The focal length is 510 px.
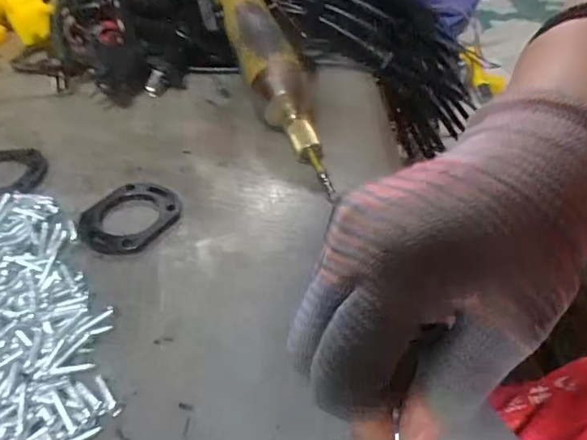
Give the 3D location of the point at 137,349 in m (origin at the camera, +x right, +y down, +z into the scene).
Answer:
(-0.075, 0.063, 0.247)

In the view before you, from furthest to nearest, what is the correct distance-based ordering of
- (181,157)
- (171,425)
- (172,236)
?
1. (181,157)
2. (172,236)
3. (171,425)

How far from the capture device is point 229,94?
0.41 metres

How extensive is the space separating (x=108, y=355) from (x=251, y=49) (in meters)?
0.22

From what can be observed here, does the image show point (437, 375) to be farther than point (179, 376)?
No

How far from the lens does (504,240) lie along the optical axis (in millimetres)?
148

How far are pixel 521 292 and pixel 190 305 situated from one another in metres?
0.17

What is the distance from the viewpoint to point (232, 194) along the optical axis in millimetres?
329

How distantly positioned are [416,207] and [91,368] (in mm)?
170

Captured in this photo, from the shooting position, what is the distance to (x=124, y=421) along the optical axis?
219 mm

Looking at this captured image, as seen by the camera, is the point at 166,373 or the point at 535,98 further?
the point at 166,373

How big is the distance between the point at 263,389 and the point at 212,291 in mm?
66

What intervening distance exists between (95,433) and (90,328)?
55 millimetres

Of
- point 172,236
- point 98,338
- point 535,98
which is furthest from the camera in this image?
point 172,236

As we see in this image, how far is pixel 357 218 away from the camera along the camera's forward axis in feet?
0.53

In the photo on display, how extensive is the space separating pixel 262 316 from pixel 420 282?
0.13 meters

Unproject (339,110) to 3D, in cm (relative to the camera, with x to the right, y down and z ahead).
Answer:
(3.3, -7.9, 37.4)

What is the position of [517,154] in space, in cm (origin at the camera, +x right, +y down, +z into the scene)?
(7.4, -2.1, 16.8)

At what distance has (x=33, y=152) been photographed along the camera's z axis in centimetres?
36.1

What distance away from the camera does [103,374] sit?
0.772ft

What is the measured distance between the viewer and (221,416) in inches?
8.69

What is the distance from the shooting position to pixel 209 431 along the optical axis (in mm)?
216

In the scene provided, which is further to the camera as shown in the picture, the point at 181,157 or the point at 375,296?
the point at 181,157
